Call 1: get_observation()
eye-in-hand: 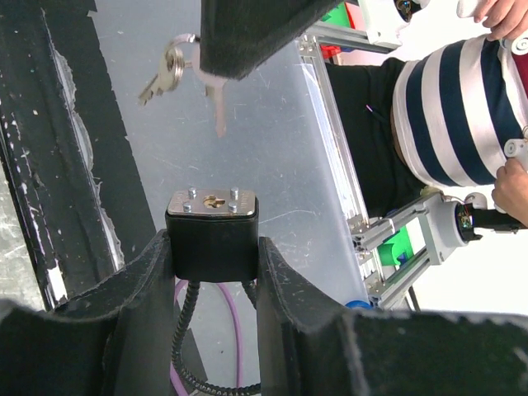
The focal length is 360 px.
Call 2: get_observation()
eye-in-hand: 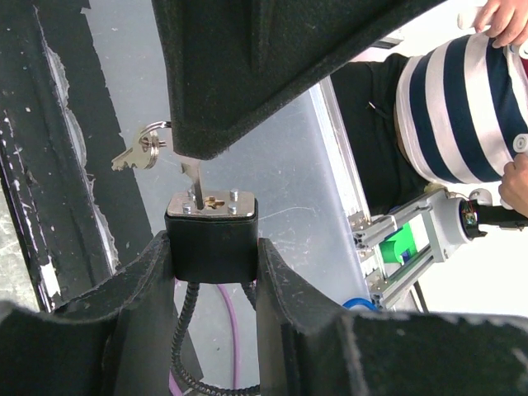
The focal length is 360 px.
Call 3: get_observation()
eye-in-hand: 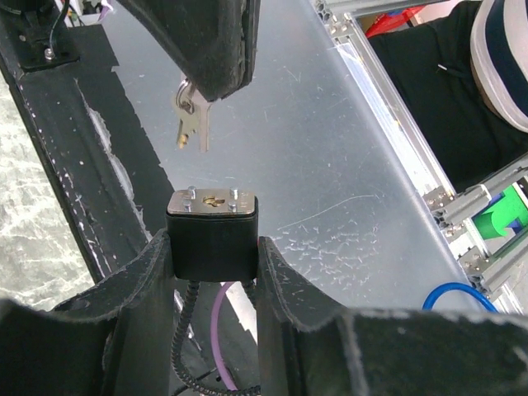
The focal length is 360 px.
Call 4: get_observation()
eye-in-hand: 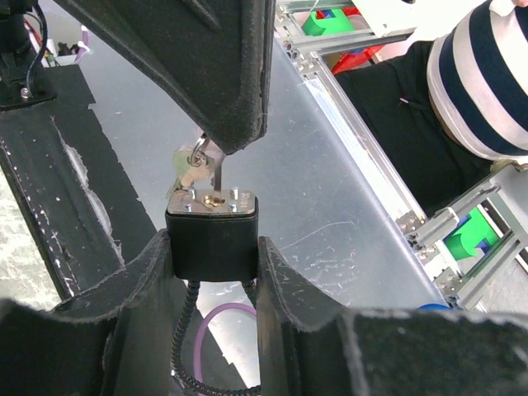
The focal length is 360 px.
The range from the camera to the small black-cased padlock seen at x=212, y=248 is 13 cm.
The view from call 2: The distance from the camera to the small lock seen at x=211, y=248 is 13 cm.
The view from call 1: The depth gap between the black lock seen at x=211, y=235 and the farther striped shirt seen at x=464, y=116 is 71 cm.
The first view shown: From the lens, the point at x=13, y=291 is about 29 cm away.
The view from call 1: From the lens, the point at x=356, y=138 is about 96 cm away.
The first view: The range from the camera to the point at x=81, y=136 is 35 cm.
